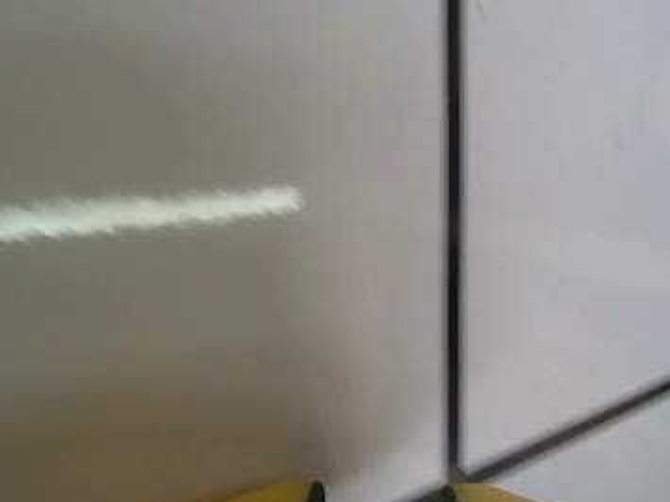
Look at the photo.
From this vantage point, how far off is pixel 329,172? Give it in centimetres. Estimated at 9.2 centimetres.
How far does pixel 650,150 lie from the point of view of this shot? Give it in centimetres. That's 13.3 centimetres.
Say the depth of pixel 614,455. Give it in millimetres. About 141 millimetres from the camera.
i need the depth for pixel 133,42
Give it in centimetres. Approximately 7.5 centimetres.
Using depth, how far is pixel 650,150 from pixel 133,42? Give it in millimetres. 97 millimetres or so.
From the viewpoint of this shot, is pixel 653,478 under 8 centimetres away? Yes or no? No
